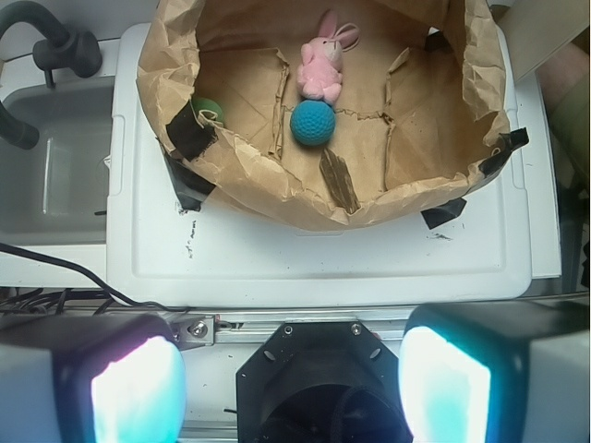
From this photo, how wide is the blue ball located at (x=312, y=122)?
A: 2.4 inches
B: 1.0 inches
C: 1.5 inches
C: 1.5 inches
